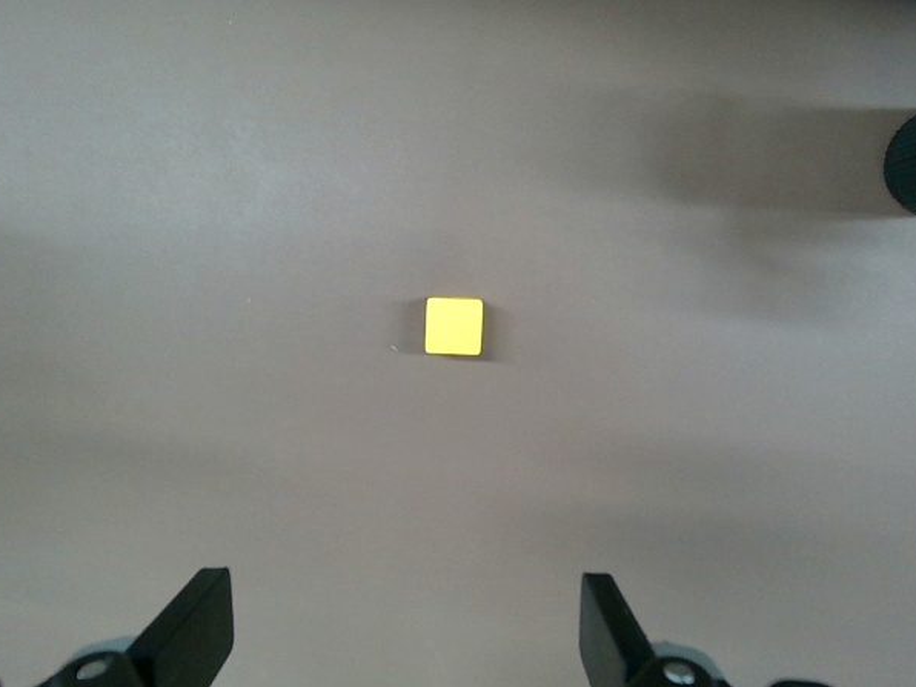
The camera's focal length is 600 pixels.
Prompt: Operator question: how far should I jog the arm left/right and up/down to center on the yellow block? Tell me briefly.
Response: Roughly 18 millimetres right and 63 millimetres up.

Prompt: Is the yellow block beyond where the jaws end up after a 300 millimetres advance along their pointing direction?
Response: Yes

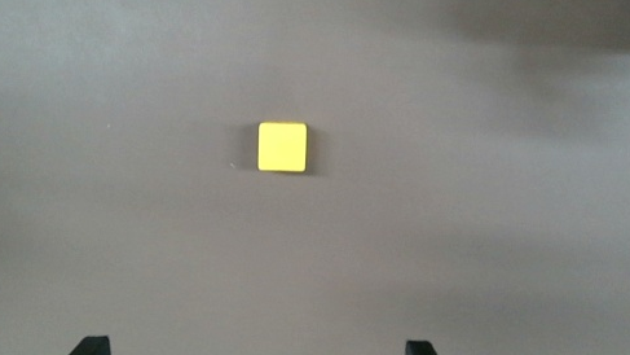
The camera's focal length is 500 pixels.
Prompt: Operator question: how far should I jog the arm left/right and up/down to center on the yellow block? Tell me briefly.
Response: Roughly 1 millimetre right and 47 millimetres up.

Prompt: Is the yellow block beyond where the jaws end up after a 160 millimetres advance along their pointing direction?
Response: Yes

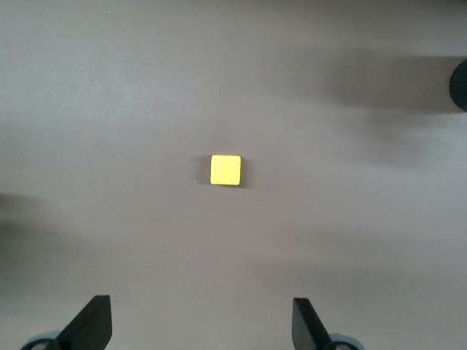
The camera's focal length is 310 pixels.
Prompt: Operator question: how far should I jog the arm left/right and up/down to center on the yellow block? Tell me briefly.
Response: Roughly 16 millimetres right and 63 millimetres up.

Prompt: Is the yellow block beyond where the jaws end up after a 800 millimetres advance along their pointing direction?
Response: No

